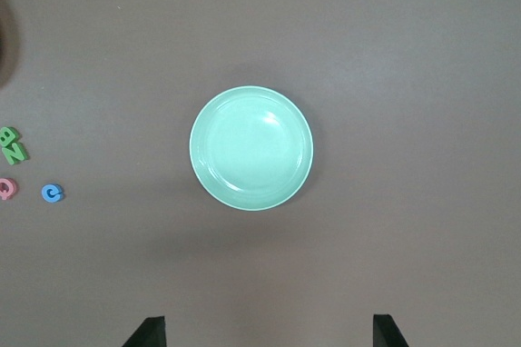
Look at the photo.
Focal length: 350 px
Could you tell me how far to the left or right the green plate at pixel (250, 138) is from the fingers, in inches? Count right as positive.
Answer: -2.1
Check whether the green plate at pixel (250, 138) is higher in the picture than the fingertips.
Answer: yes
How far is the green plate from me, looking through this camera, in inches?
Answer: 22.7
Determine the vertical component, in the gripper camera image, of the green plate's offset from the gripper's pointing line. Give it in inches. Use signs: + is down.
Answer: -4.0
